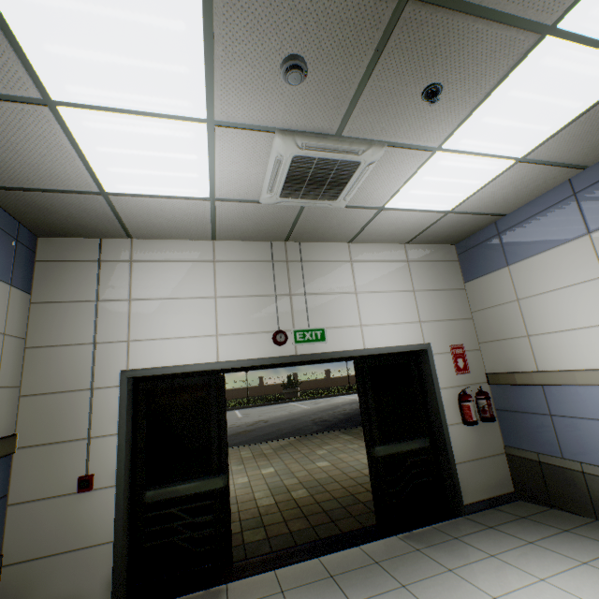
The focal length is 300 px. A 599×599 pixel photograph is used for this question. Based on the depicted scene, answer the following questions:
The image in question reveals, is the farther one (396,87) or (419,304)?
(419,304)

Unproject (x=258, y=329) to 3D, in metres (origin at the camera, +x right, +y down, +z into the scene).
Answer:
(-0.53, 0.40, 3.92)

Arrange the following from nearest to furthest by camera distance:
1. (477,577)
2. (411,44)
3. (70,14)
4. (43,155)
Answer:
1. (70,14)
2. (411,44)
3. (43,155)
4. (477,577)

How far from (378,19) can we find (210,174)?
5.71ft

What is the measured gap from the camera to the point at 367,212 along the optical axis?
12.3 ft

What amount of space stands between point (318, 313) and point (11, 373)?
342cm

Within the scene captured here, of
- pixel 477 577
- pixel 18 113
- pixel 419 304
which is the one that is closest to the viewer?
pixel 18 113

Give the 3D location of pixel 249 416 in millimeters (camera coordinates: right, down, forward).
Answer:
(-2777, 6514, 16609)

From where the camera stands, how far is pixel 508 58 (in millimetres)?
1971

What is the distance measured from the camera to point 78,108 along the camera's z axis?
201 centimetres

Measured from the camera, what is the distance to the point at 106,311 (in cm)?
352

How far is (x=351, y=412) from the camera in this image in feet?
46.8

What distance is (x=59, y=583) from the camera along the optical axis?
282 cm

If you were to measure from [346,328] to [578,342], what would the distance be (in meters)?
2.67

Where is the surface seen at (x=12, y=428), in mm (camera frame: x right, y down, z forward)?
(-2864, 1285, 2990)

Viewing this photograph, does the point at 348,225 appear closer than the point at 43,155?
No

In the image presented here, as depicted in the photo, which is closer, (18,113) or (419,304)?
(18,113)

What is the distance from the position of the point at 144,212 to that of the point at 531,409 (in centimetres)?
541

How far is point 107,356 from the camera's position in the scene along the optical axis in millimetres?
3404

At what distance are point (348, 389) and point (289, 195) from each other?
24274 millimetres

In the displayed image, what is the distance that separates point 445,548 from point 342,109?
4343mm

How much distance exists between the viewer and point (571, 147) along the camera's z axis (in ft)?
9.60

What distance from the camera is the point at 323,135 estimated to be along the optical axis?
2.46 metres
